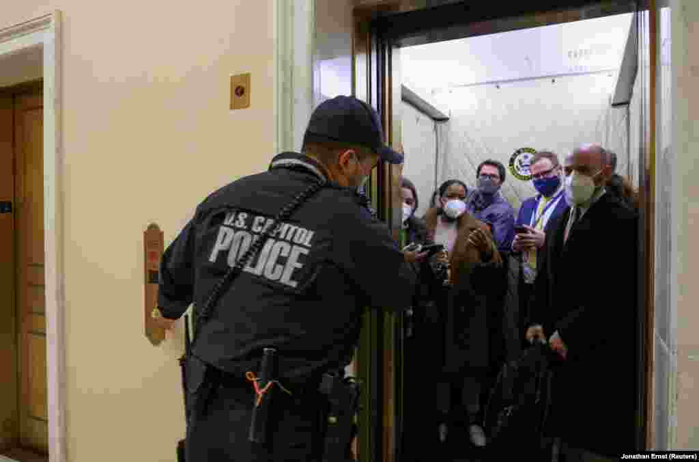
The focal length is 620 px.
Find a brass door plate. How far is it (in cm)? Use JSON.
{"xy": [151, 281], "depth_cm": 246.3}
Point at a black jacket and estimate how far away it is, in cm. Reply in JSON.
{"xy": [592, 324], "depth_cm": 247.2}
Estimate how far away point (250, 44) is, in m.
2.23
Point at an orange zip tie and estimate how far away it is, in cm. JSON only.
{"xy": [263, 390], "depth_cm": 162.2}
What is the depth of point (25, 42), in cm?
278.2
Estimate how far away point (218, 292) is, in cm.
174.6
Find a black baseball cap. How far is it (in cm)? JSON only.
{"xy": [349, 126], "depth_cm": 181.2}
